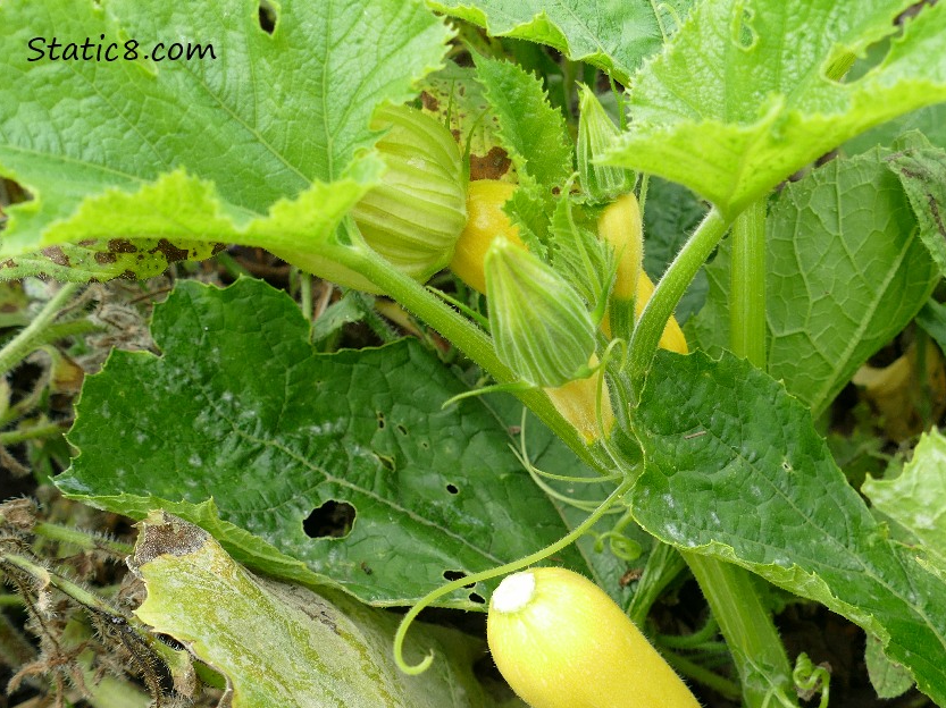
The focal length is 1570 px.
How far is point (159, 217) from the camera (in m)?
0.527
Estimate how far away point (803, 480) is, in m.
0.667
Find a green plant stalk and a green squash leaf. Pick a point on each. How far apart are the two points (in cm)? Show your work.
Green plant stalk: pixel (454, 335), depth ≈ 61.6 cm
Green squash leaf: pixel (308, 452), depth ≈ 71.3 cm
Gap in the image plane ≈ 9.2 cm
Depth gap = 71.3 − 61.6 = 9.7 cm
Straight-line distance = √(gap in the image plane² + depth gap²) = √(9.2² + 9.7²) = 13.4 cm
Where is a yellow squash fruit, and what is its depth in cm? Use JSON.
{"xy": [602, 680], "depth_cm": 62.1}
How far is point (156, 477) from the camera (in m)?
0.671
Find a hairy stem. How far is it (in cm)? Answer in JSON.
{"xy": [672, 292], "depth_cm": 59.6}
